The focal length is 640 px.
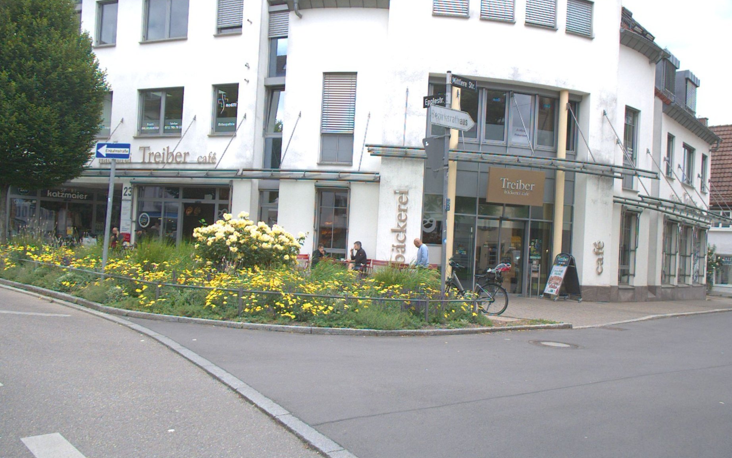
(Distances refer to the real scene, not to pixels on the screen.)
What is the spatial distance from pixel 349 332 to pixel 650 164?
17.5 metres

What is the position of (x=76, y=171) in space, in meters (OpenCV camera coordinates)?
(-8.64, -1.63, 19.14)

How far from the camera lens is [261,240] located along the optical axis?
497 inches

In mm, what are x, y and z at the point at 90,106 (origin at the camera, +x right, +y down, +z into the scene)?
(-8030, -3397, 18721)

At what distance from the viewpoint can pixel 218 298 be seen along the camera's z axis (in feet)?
33.1

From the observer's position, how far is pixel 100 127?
65.5 ft

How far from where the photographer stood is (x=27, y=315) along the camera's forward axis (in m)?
9.62

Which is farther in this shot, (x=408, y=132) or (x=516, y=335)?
(x=408, y=132)

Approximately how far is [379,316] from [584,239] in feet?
40.8

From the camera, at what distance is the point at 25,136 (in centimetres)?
1686

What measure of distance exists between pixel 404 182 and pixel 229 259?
7920 mm

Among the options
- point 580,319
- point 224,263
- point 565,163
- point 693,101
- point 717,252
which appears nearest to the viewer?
point 224,263

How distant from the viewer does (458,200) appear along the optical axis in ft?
64.0

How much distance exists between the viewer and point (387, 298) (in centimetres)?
1053

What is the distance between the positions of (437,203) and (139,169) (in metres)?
9.59

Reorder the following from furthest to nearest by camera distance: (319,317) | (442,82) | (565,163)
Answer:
(442,82), (565,163), (319,317)

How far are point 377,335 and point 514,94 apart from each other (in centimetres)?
1243

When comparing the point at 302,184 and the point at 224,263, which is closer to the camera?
the point at 224,263

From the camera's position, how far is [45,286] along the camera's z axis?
12.7 m

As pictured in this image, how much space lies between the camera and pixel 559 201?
65.6 ft

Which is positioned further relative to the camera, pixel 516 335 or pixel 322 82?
pixel 322 82

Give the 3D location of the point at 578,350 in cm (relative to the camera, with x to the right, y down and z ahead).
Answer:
(307, 167, 923)

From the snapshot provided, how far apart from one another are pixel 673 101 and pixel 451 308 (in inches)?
658
